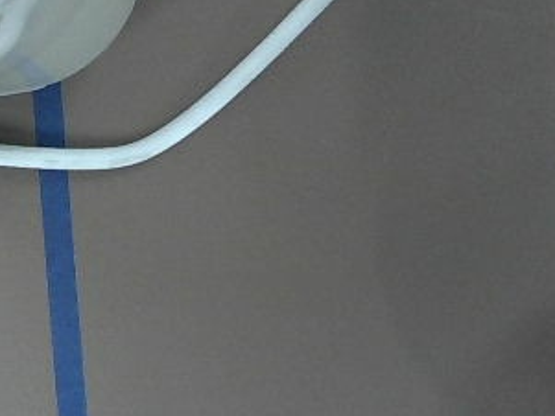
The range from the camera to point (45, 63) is 228 millimeters.
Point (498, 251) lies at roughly 312 millimeters from the camera.
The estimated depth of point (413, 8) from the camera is 299 millimeters.
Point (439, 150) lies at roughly 305 millimeters from the camera.
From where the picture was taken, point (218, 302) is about 300 millimeters away.
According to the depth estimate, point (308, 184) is 300 millimeters from the camera.
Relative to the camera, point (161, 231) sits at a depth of 295 millimeters.
